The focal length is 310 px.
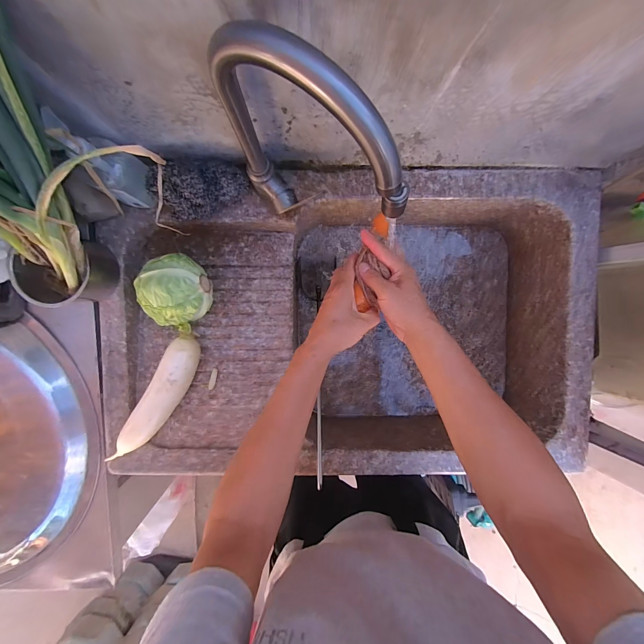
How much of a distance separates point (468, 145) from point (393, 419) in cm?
53.7

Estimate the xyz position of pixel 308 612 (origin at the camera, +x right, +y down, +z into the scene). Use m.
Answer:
(-0.011, 0.224, 0.236)

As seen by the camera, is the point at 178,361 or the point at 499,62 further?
the point at 178,361

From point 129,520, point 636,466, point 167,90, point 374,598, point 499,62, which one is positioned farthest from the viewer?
point 129,520

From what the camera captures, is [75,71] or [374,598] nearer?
[374,598]

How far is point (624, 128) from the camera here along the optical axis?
0.390 meters

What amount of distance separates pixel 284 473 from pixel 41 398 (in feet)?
1.518

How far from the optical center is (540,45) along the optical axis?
0.263 m

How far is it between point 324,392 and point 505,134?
1.796 feet

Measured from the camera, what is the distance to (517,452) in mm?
301

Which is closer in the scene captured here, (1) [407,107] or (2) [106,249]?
(1) [407,107]

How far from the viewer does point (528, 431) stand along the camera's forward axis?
12.18 inches

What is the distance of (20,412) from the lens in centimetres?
50.3

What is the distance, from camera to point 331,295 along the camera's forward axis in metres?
0.412

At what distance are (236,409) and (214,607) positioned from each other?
13.02 inches

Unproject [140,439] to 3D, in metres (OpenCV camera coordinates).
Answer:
(-0.296, 0.191, 0.498)

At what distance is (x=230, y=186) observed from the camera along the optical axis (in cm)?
46.6

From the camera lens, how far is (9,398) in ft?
1.625

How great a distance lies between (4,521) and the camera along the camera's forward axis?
1.629ft

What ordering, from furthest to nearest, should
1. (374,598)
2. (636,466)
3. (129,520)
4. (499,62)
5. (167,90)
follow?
(129,520)
(636,466)
(167,90)
(499,62)
(374,598)

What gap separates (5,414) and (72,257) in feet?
1.017

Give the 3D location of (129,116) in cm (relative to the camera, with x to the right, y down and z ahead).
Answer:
(-23.6, -25.0, 37.3)

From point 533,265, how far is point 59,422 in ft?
3.006
